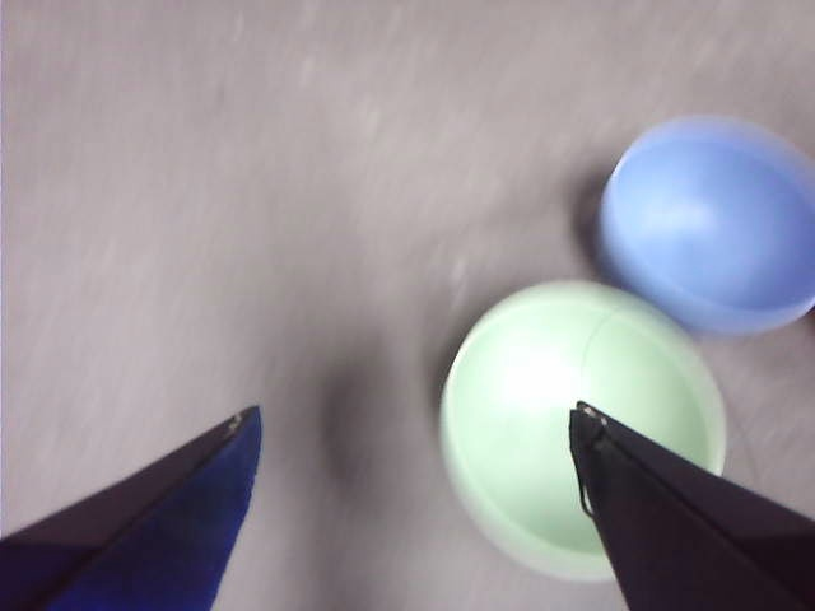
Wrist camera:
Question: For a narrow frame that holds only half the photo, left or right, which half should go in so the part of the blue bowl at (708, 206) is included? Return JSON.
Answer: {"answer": "right"}

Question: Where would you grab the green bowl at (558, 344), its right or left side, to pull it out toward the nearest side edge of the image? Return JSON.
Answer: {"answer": "right"}

